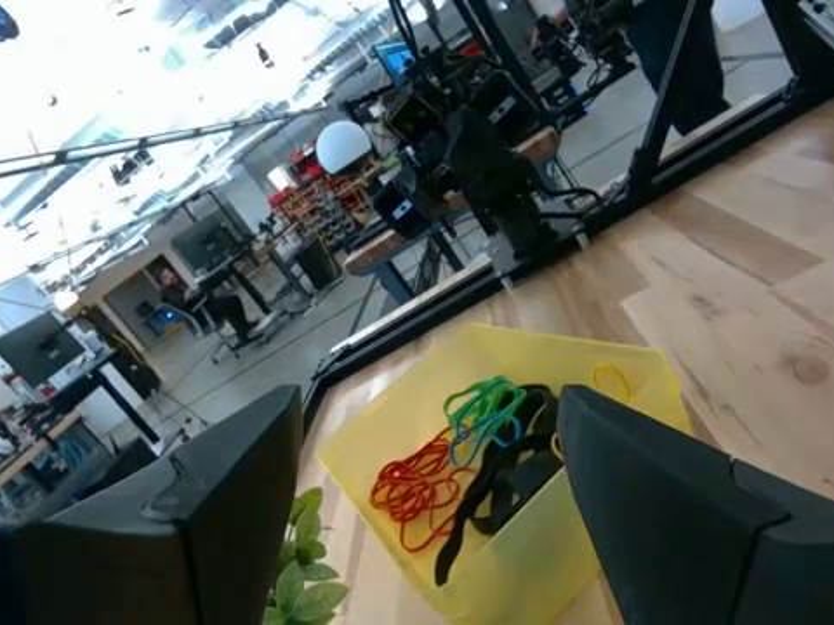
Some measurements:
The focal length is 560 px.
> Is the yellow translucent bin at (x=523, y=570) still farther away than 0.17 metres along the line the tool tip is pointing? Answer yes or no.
No
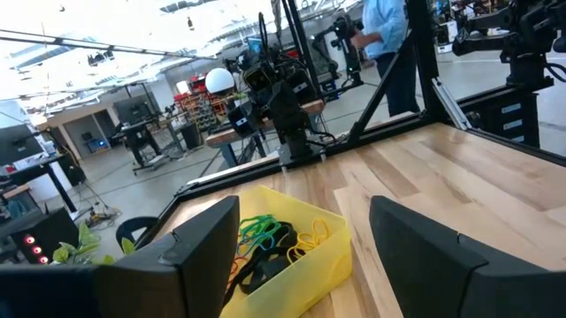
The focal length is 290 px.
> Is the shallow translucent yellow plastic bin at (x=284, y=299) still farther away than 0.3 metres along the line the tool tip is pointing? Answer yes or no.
No
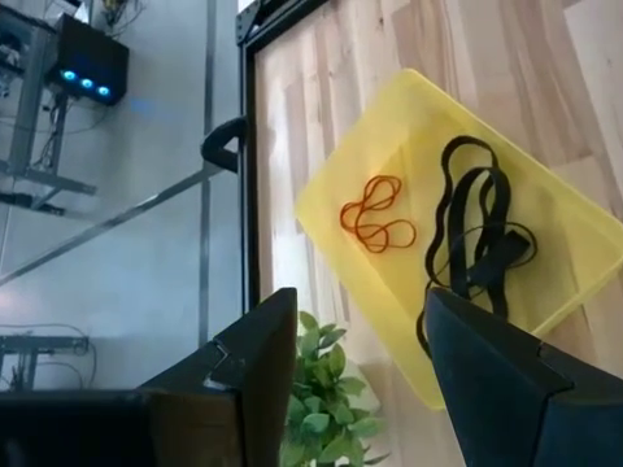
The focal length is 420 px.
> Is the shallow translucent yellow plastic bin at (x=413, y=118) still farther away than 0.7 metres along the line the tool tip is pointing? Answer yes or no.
No
